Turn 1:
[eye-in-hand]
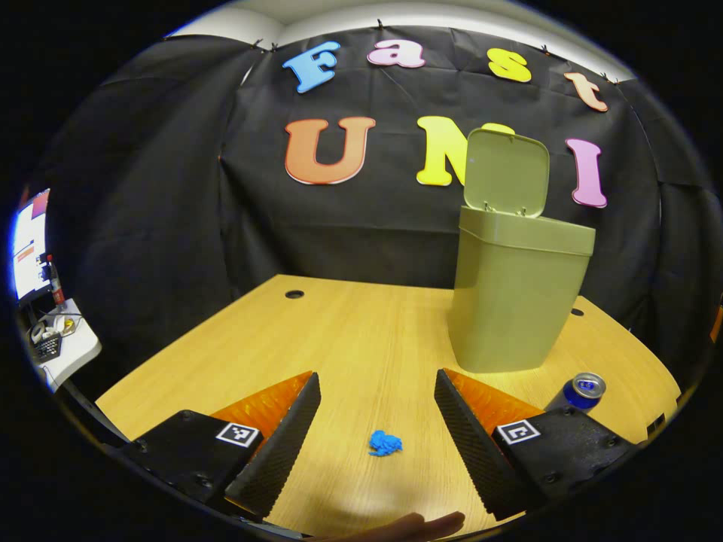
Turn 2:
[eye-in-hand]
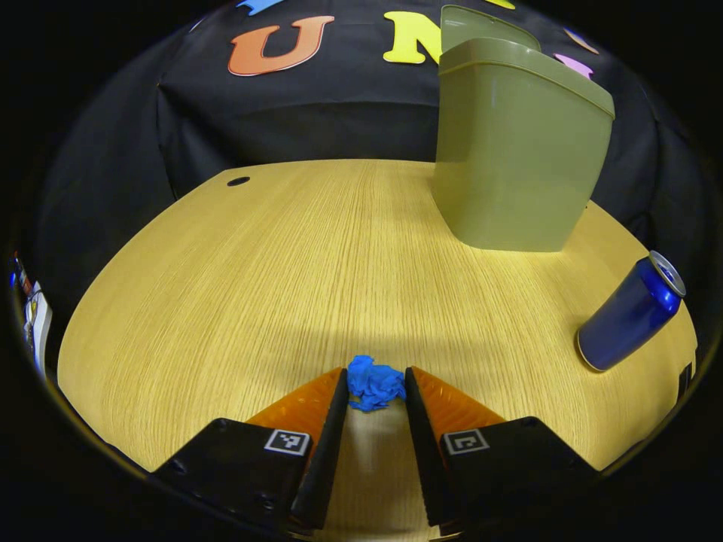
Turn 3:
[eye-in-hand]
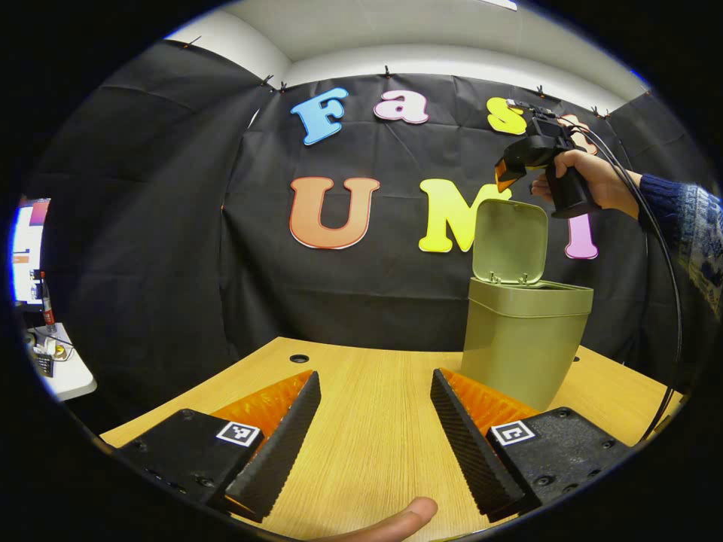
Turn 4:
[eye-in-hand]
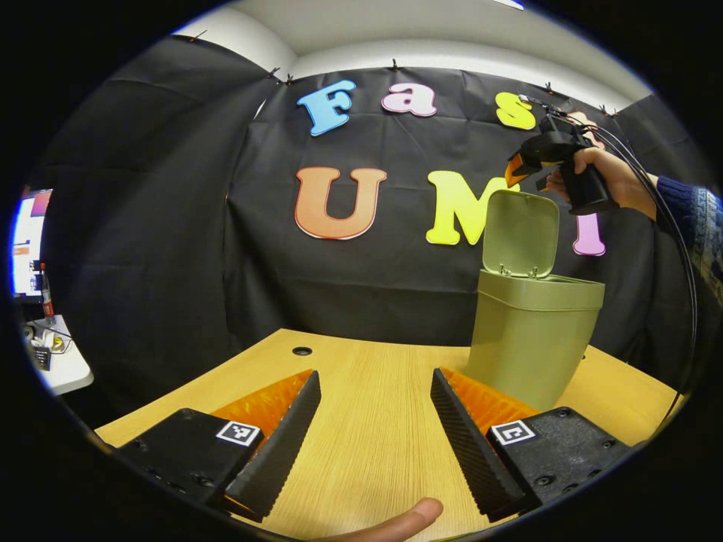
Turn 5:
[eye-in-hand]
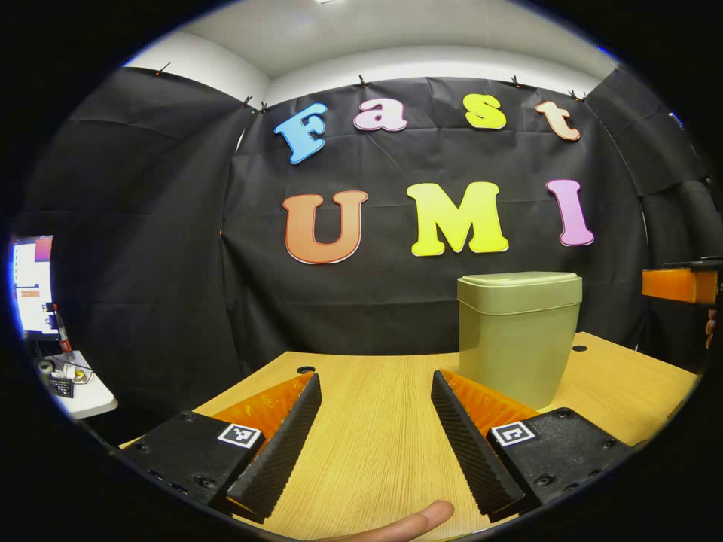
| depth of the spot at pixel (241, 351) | 75 centimetres |
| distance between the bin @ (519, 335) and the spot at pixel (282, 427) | 31 centimetres |
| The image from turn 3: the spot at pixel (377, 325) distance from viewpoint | 75 centimetres |
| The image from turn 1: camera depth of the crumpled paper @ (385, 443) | 19 centimetres |
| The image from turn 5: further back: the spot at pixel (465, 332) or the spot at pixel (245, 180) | the spot at pixel (245, 180) |
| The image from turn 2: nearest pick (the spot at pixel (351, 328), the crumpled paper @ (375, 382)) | the crumpled paper @ (375, 382) |
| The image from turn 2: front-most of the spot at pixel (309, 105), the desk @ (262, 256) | the desk @ (262, 256) |
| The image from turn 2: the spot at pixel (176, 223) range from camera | 30 centimetres |
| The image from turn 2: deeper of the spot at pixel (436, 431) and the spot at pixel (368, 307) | the spot at pixel (368, 307) |
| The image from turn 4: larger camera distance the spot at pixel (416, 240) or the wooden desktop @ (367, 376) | the spot at pixel (416, 240) |
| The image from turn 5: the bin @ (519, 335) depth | 26 centimetres |
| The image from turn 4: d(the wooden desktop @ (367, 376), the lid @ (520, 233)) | 45 centimetres |
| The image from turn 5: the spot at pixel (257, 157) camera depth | 84 centimetres |
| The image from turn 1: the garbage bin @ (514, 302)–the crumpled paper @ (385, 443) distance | 25 centimetres |
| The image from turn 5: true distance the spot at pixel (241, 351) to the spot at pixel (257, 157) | 87 centimetres |
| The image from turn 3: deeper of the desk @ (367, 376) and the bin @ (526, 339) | the desk |
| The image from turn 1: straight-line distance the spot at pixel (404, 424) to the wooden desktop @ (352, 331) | 22 centimetres |
